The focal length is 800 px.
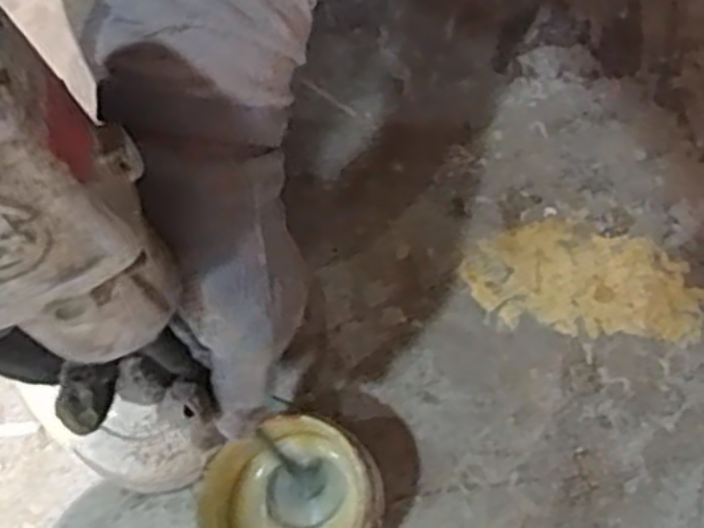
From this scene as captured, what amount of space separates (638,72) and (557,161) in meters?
0.08

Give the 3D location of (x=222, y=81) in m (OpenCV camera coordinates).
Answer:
(-0.038, -0.058, 0.266)

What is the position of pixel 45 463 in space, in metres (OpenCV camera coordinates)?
(-0.155, 0.105, 0.458)

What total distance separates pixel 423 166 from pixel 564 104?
0.312ft

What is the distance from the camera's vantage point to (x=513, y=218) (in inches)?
18.04

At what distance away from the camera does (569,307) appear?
1.429 ft

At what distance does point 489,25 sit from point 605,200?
0.14 m

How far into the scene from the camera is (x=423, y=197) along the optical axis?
474 mm

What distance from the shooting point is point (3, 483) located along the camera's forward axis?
1.506 feet

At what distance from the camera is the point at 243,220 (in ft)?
0.90

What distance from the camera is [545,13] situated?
0.50 meters

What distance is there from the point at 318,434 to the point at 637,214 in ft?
0.71

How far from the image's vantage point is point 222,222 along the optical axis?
0.27m

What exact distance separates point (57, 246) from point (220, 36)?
0.292ft

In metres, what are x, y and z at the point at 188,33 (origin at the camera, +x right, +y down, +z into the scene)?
(-0.048, -0.071, 0.264)

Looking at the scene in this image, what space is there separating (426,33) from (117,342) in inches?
12.81

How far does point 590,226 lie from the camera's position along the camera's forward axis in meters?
0.45

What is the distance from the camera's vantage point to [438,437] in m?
0.43
